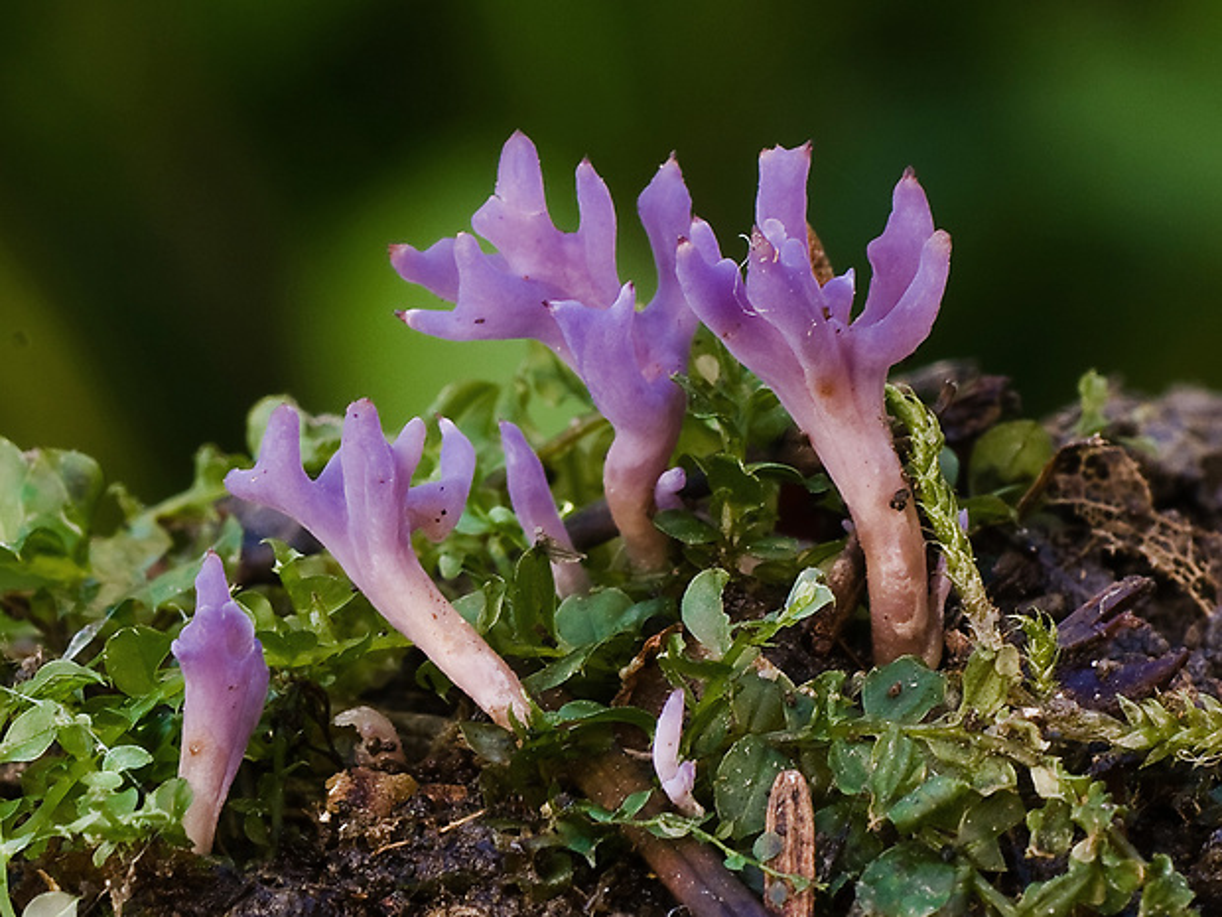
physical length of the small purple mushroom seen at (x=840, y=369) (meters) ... 0.03
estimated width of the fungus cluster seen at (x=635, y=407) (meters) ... 0.05
